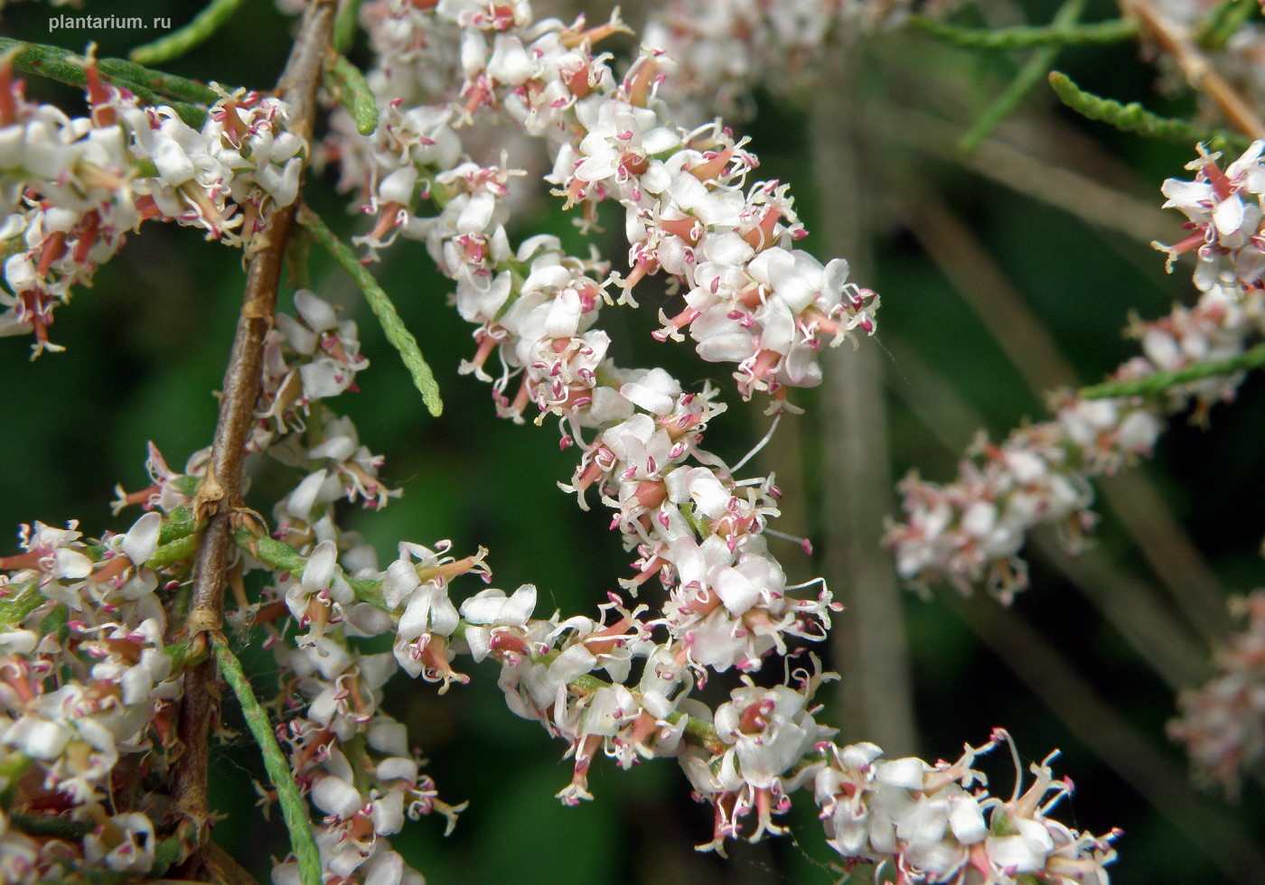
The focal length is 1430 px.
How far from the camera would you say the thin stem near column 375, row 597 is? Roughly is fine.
9 cm or so.
